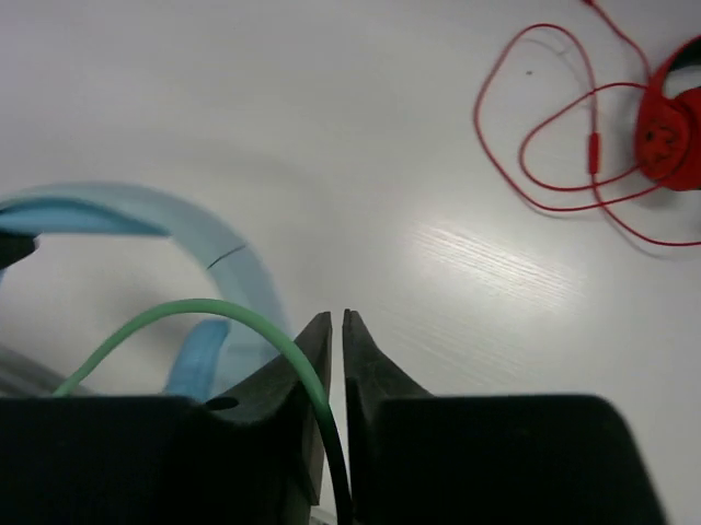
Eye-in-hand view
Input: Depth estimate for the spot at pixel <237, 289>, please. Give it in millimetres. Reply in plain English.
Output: The spot at pixel <237, 289> lies at roughly 194 millimetres from the camera.
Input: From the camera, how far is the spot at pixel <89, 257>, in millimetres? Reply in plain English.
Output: The spot at pixel <89, 257> sits 424 millimetres from the camera.
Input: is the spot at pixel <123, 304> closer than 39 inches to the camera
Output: Yes.
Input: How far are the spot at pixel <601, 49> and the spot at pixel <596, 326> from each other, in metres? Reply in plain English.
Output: Measured in 3D, the distance from the spot at pixel <601, 49> to the spot at pixel <596, 326> is 0.284 metres.
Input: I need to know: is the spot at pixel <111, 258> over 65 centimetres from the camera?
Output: No.
